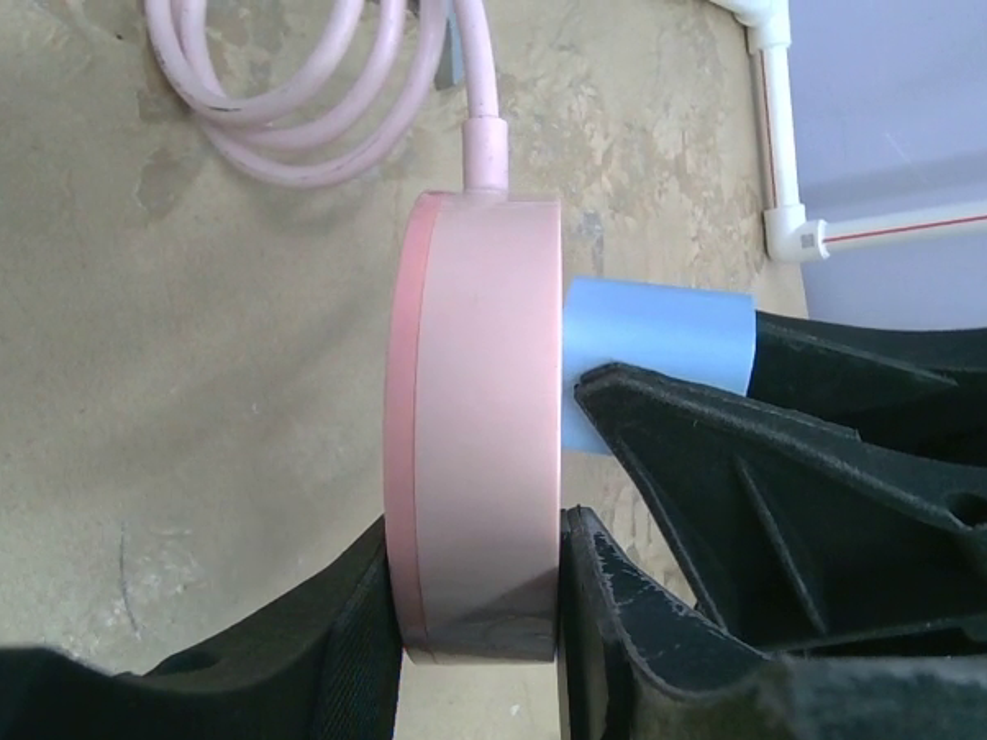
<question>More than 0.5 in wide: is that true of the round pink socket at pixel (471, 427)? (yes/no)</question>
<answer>yes</answer>
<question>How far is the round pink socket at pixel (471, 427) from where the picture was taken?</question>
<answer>10.8 cm</answer>
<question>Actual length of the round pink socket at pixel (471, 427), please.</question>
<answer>8.2 cm</answer>
